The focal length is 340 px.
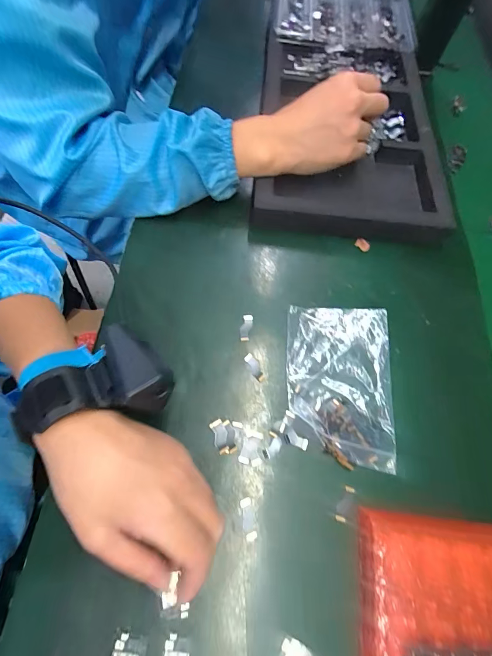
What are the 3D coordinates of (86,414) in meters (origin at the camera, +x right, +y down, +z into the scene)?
(-0.102, 0.055, 0.220)

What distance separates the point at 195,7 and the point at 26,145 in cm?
49.4

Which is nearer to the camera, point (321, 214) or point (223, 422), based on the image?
point (223, 422)

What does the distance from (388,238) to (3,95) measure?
40.2cm

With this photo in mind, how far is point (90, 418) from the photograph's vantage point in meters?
0.220

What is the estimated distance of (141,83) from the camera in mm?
534

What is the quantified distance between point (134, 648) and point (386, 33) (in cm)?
81.4

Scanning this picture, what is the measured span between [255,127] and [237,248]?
12.4 centimetres

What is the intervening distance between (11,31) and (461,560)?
0.531 meters

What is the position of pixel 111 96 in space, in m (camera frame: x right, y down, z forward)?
(-0.137, -0.236, 0.350)

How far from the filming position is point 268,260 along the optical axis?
379 millimetres

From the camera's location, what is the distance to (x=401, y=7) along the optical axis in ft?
1.789

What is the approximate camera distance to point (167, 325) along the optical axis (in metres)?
0.329

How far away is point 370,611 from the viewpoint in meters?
0.232

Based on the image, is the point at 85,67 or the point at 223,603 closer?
the point at 223,603

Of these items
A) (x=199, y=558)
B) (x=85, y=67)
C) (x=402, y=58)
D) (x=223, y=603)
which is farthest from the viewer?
(x=402, y=58)

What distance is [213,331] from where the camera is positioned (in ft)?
1.104

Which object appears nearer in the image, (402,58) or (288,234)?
(288,234)

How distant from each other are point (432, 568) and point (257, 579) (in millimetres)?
125

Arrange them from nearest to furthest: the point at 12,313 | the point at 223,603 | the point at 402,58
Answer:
1. the point at 223,603
2. the point at 12,313
3. the point at 402,58

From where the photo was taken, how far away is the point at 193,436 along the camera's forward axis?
0.969ft

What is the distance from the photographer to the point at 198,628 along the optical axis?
0.242 metres

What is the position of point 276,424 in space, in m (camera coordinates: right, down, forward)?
(0.027, 0.086, 0.304)
